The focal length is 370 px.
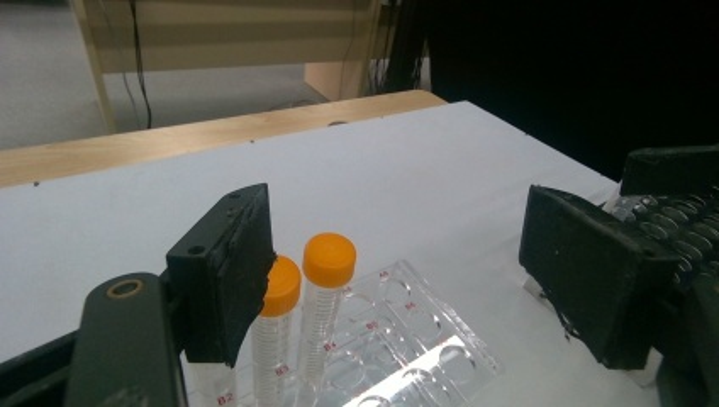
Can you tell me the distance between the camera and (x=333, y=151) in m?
0.444

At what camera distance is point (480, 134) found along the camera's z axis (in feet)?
1.805

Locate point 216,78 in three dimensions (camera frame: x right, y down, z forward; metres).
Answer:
(-0.873, -0.762, 2.240)

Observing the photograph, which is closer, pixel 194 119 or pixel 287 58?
pixel 287 58

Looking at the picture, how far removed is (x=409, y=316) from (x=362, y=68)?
5.893 ft

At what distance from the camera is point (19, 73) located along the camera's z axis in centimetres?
194.6

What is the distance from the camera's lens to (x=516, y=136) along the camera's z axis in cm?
56.7

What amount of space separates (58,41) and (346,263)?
10.290 ft

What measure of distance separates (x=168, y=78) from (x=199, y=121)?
0.567 m

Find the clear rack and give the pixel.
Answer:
(399, 328)

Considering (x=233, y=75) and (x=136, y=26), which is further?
(x=233, y=75)

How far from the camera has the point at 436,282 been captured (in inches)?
12.03

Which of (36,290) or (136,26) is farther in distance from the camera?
(136,26)

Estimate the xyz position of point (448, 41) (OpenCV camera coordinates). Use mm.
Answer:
(349, -633, 1433)

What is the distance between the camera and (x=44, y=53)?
2195 millimetres

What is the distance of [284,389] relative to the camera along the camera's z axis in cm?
15.3

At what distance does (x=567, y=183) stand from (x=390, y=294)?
37.9cm

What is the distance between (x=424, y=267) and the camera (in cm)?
31.6
